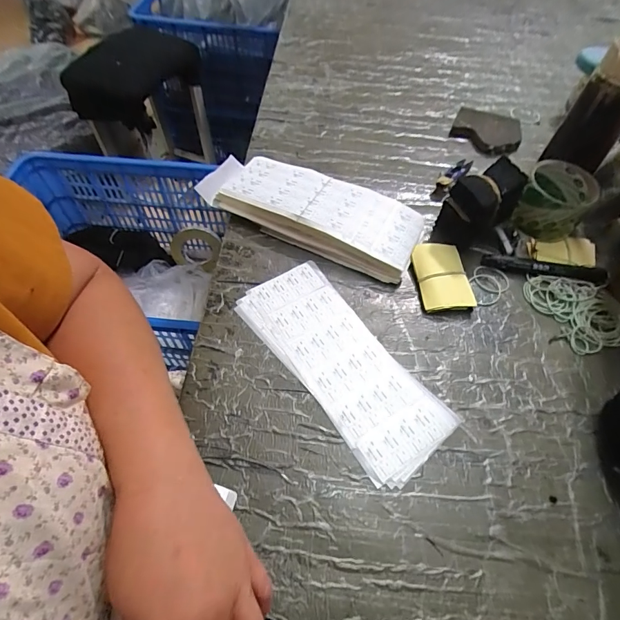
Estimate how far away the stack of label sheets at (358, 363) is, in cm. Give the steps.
Opposite edges: (260, 284), (425, 461)
Actual size parallel to the image plane ≈ 26.4 cm
Size in pixels = √((425 - 260)² + (461 - 284)²) = 242 px
Focal length ≈ 400 px
Depth = focal length · actual size / size in pixels = 400 · 26.4 / 242 = 43.6 cm
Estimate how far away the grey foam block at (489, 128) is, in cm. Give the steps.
Opposite edges: (452, 124), (521, 141)
Actual size parallel to the image plane ≈ 11.6 cm
Size in pixels = √((521 - 452)² + (141 - 124)²) = 71 px
Depth = focal length · actual size / size in pixels = 400 · 11.6 / 71 = 65.4 cm
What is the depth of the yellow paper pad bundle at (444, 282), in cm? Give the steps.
Opposite edges: (432, 243), (450, 310)
Actual size parallel to the image plane ≈ 8.6 cm
Size in pixels = √((450 - 432)² + (310 - 243)²) = 69 px
Depth = focal length · actual size / size in pixels = 400 · 8.6 / 69 = 49.9 cm
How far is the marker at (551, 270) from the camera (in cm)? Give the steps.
Opposite edges: (480, 260), (607, 277)
Actual size parallel to the image plane ≈ 16.1 cm
Size in pixels = √((607 - 480)² + (277 - 260)²) = 128 px
Depth = focal length · actual size / size in pixels = 400 · 16.1 / 128 = 50.3 cm
